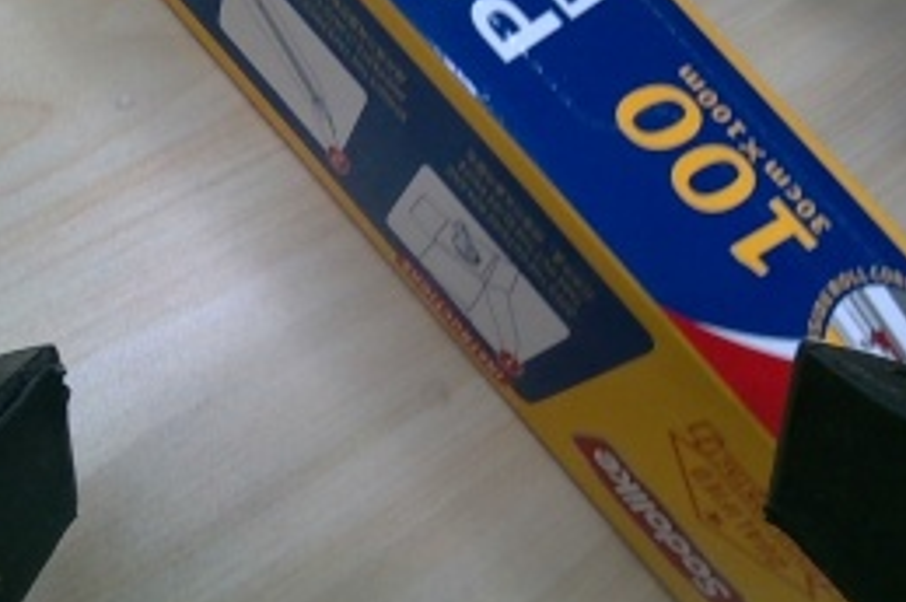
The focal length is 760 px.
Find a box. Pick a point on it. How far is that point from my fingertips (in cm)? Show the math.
Where the fingertips would meet: pixel (411, 376), depth ~ 11.4 cm
Box: pixel (631, 236), depth ~ 11.2 cm
Forward = object depth - fingertip depth = 11.2 - 11.4 = -0.2 cm
Right of the fingertips ~ 3.2 cm
Down from the fingertips ~ -2.1 cm
Distance = sqrt(forward**2 + right**2 + down**2) = sqrt((-0.2)**2 + 3.2**2 + (-2.1)**2) = 3.8 cm
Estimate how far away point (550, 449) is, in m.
0.15
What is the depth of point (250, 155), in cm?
15.5
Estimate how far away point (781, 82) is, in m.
0.21
